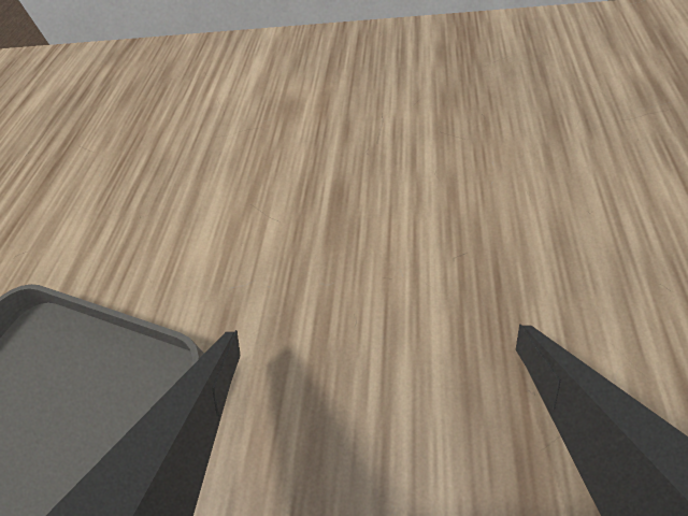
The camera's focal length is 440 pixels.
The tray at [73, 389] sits 11 cm from the gripper's fingertips.
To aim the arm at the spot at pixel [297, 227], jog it 3 cm left and 2 cm up.
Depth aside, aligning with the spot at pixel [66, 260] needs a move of 14 cm left and 0 cm up.
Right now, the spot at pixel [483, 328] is 4 cm from the gripper tips.
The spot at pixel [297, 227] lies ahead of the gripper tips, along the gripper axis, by 6 cm.
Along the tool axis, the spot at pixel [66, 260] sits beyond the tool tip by 6 cm.
